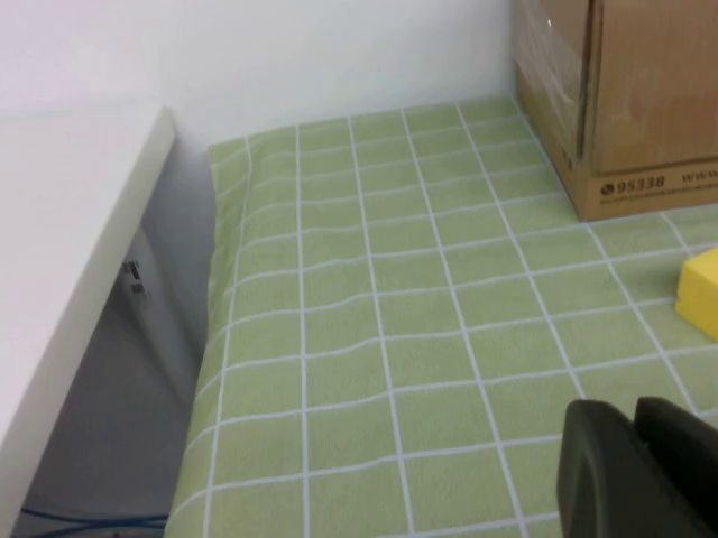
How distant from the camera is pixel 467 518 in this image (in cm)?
30.8

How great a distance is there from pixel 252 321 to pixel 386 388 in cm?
10.7

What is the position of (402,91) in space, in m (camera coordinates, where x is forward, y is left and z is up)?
(0.631, -0.044, 0.174)

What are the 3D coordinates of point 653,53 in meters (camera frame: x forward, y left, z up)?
(0.377, -0.164, 0.125)

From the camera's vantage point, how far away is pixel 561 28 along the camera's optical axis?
1.388 ft

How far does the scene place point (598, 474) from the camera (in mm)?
87

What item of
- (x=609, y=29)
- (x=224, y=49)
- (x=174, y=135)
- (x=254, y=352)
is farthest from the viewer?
(x=174, y=135)

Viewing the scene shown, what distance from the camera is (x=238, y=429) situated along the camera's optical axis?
0.37 meters

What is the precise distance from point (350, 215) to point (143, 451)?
23.39 inches

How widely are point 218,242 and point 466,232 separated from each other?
0.679 feet

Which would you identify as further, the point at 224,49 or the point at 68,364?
the point at 224,49

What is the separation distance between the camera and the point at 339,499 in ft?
1.07

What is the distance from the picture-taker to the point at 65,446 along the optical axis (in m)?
0.93

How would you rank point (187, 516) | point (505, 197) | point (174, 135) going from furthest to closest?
point (174, 135) → point (505, 197) → point (187, 516)

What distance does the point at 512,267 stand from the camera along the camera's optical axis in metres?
0.44

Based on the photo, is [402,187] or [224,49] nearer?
[402,187]

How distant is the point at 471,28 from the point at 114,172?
0.33 m

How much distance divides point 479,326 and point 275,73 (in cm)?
34.0

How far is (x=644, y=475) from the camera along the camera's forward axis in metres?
0.09

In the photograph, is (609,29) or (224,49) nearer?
(609,29)

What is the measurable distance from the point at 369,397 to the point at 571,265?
0.527 feet

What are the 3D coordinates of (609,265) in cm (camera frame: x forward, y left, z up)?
(42.6, -15.9, 0.8)

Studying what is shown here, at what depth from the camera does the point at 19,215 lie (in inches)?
20.14
